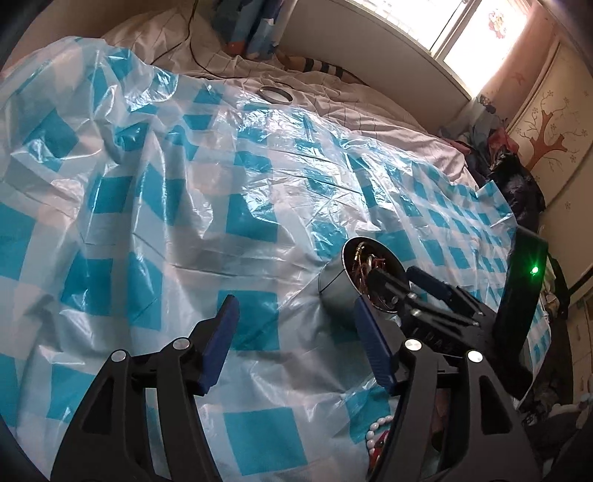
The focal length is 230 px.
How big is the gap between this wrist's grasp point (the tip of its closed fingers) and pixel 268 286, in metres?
0.085

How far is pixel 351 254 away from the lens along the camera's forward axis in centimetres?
24.1

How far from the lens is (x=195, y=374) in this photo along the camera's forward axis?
64 mm

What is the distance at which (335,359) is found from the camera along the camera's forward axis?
0.196 meters

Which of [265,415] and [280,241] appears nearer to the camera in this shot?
[265,415]

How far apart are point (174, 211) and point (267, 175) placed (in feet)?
0.444

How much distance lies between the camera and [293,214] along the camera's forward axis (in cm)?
27.9

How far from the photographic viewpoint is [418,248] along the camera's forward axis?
335 millimetres

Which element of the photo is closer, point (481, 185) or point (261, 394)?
point (261, 394)

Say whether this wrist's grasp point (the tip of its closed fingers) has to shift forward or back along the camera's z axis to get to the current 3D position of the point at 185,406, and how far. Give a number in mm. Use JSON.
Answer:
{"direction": "back", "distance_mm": 84}

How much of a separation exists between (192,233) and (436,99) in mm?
1382

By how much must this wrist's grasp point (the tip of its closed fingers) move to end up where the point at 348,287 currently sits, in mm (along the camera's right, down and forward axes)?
(50, 8, 76)

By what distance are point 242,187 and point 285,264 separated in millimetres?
105

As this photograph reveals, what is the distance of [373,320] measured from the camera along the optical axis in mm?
95

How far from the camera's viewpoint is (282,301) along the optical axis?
21.0 centimetres

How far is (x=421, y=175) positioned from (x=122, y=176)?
0.678 metres

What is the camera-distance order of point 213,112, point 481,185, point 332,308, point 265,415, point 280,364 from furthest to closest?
point 481,185
point 213,112
point 332,308
point 280,364
point 265,415

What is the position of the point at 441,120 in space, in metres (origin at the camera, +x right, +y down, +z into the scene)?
(0.883, -0.726, 1.021)

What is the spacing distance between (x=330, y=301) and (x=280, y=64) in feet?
2.733

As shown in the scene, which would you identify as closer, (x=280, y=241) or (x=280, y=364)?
(x=280, y=364)

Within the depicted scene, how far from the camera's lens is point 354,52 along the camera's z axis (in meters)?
0.734

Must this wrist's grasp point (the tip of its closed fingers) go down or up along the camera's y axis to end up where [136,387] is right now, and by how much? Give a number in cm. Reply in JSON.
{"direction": "down", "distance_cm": 1.9}

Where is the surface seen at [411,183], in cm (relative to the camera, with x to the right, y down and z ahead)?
(29.3, -14.6, 50.9)

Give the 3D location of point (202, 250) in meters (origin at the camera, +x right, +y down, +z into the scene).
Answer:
(-0.085, 0.008, 0.201)

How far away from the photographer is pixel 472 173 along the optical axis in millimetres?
830

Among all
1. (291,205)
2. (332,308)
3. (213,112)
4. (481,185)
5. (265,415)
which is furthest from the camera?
(481,185)

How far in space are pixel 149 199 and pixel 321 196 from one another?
0.763 ft
